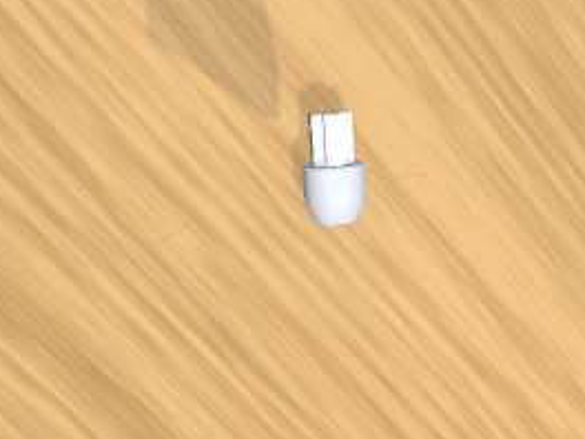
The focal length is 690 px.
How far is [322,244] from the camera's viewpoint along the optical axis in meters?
0.21

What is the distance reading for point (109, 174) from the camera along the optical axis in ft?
0.66

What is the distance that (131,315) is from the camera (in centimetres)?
21.4

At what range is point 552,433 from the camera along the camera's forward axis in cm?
24.2

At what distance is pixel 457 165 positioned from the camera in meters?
0.21

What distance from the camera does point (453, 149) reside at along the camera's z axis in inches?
8.34

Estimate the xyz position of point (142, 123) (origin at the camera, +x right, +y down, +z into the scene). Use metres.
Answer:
(-0.044, -0.028, 0.199)

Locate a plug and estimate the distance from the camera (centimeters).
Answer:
[333, 169], 19.5 centimeters

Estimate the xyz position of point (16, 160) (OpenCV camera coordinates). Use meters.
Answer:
(-0.080, -0.017, 0.198)

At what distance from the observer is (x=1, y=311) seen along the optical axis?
0.21 meters

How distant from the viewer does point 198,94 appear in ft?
0.65

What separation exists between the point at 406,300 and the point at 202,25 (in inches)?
4.15
